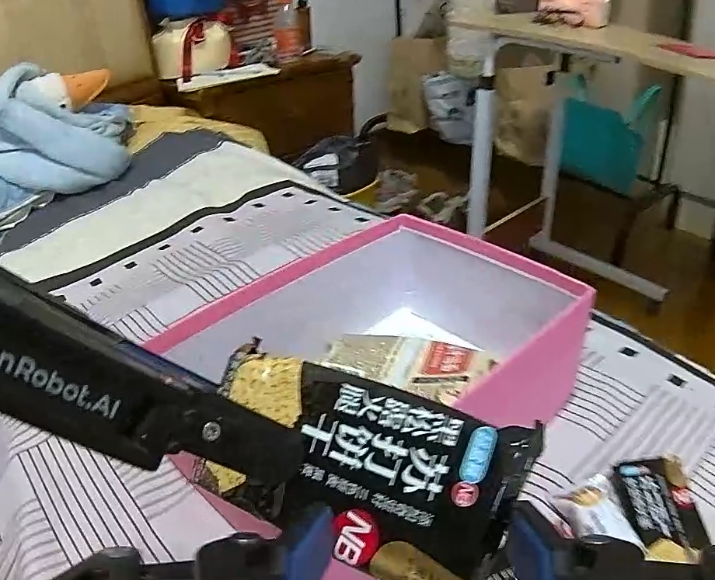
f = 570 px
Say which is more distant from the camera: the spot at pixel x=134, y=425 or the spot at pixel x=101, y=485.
the spot at pixel x=101, y=485
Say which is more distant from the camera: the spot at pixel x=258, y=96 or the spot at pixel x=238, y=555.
the spot at pixel x=258, y=96
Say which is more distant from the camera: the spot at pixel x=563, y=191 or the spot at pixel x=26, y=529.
the spot at pixel x=563, y=191
